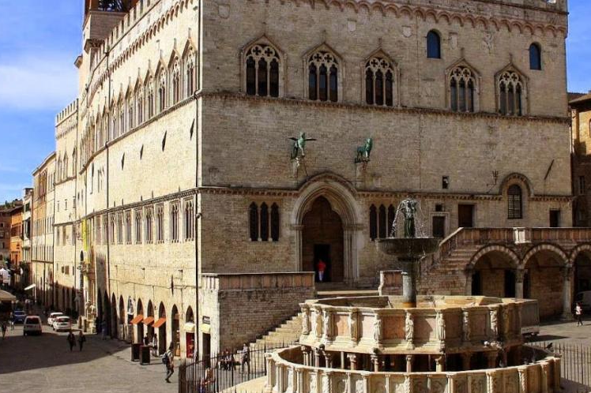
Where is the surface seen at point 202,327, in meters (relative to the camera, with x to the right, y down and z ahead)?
(-3.53, 5.00, 32.80)

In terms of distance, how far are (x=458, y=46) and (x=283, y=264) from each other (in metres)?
13.9

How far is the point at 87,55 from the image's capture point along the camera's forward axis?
58.2 metres

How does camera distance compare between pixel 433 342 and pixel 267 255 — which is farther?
pixel 267 255

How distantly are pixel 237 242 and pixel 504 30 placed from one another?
17606mm

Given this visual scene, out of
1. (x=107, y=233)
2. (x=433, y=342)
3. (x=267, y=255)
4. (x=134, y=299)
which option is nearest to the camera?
(x=433, y=342)

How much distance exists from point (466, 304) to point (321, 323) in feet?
18.1

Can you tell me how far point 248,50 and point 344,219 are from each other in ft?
27.7

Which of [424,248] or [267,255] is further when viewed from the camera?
[267,255]

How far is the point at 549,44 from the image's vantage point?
43.0m

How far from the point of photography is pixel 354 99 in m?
37.8

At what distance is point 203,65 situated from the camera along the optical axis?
3482cm

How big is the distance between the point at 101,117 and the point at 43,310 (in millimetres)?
31996

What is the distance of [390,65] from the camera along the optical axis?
38.9 meters

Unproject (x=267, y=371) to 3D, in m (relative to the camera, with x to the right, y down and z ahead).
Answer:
(-0.66, 4.13, 20.37)

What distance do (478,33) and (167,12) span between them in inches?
590

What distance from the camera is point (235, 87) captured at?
35429 millimetres

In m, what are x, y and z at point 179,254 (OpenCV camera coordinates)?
(-4.96, 2.48, 36.81)

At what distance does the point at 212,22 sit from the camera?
1386 inches

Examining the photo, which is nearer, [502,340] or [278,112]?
[502,340]

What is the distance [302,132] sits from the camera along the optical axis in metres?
36.2

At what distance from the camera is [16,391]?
28.2 m

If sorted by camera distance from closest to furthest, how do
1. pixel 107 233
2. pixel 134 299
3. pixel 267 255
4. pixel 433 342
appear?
pixel 433 342 < pixel 267 255 < pixel 134 299 < pixel 107 233
